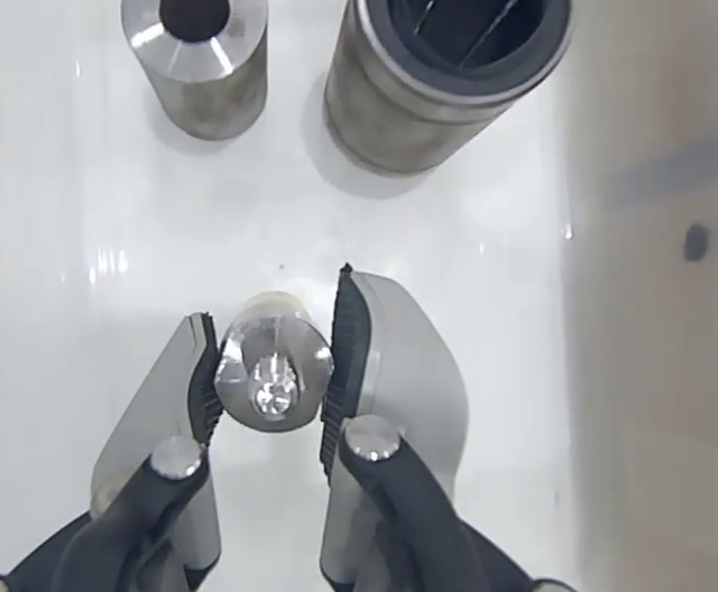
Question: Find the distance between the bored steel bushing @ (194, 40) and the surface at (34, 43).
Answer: 0.078m

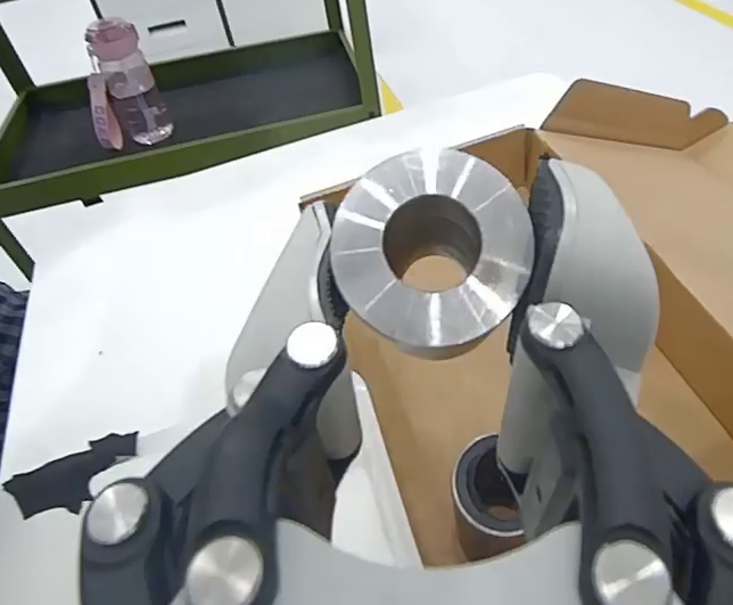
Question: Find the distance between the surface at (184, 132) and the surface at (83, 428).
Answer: 0.711m

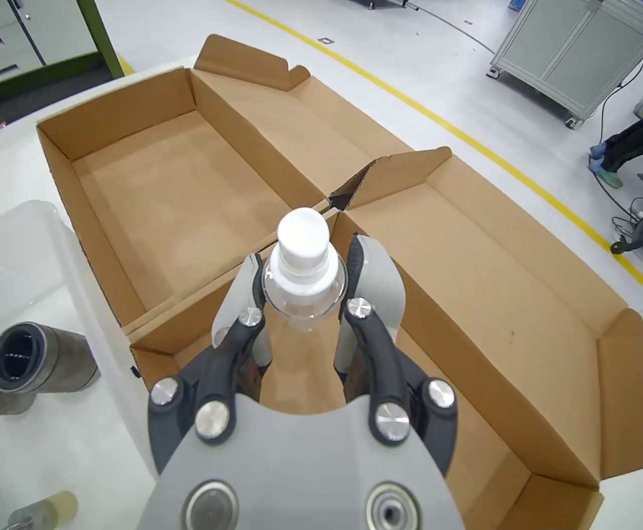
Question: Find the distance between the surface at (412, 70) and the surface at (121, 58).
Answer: 2.184m

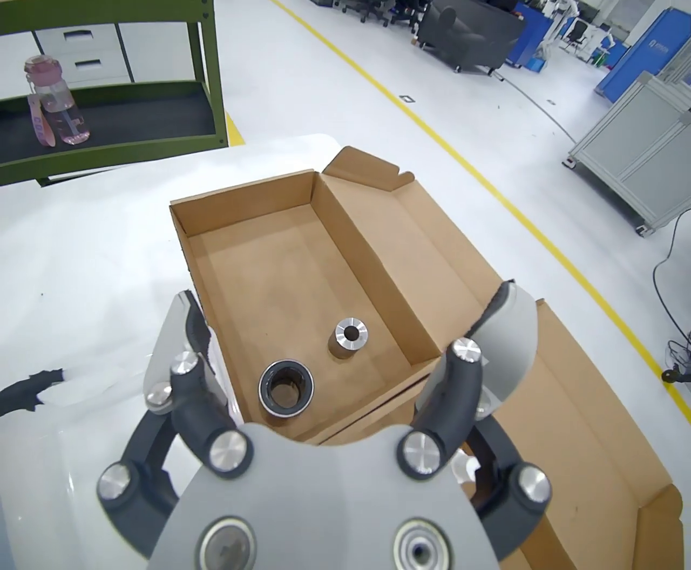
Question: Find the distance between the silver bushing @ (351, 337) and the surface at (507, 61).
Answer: 5.223m

